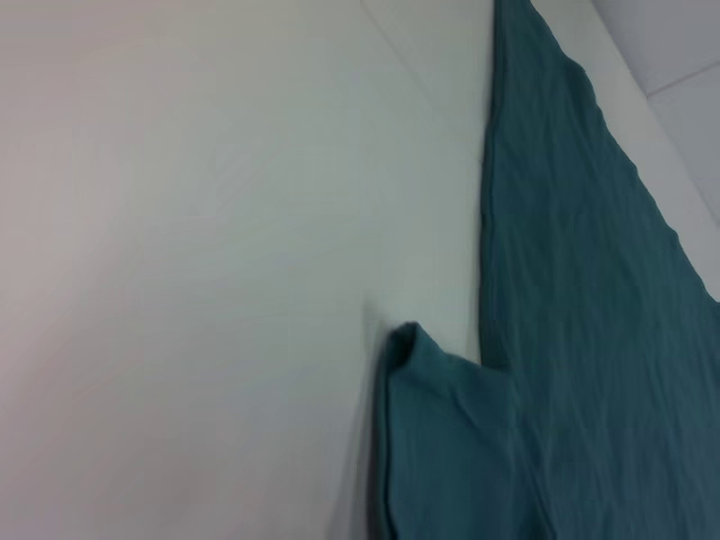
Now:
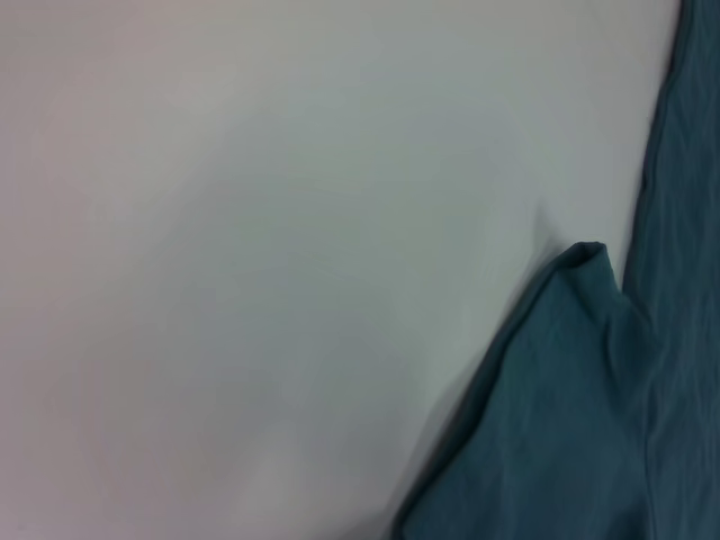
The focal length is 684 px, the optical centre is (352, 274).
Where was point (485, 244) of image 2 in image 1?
[317, 304]
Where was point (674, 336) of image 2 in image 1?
[543, 366]
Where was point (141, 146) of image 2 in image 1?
out of view
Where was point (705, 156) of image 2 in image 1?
[543, 187]
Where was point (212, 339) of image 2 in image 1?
out of view
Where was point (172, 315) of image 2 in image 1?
out of view
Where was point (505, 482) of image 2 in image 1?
out of view
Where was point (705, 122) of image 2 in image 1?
[536, 155]
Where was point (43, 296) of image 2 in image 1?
out of view
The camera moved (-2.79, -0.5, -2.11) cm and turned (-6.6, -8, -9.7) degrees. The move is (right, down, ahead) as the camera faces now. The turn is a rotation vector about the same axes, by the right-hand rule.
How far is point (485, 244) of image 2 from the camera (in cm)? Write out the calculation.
Same point in image 1: (317, 304)
Lens distortion: small
Corrected for the turn = (317, 304) rotated by (6.6, 8, 9.7) degrees = (414, 227)
Shift in x = 414 - 485 = -71 px
Pixels from centre = 414 - 352 = 62 px
Depth = (focal length * move right - pixels from centre * move ahead) / shift = (684 * (-2.79) - 62 * (-2.11)) / (-71) = (-1908.36 - (-130.82)) / (-71) = -1777.54 / (-71) = 25.0 cm
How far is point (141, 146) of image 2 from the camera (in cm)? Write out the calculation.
Same point in image 1: out of view, so can't triangulate
Estimated depth ≈ 15.6 cm
